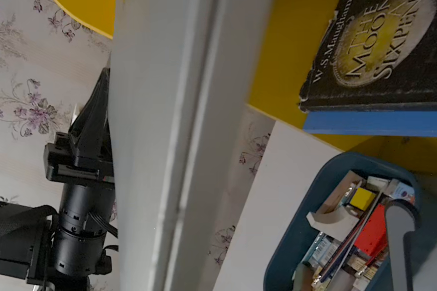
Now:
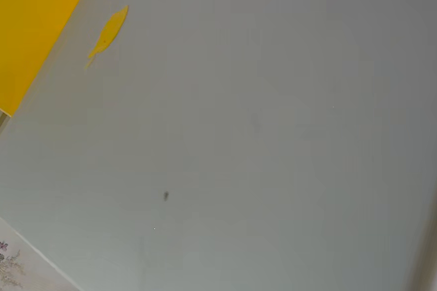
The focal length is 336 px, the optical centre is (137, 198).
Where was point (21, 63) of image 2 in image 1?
out of view
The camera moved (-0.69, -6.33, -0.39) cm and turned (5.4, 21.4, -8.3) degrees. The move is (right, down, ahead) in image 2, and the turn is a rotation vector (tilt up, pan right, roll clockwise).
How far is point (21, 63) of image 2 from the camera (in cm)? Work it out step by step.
Match in image 1: out of view, so can't triangulate
Depth by eye ~ 36.1 cm
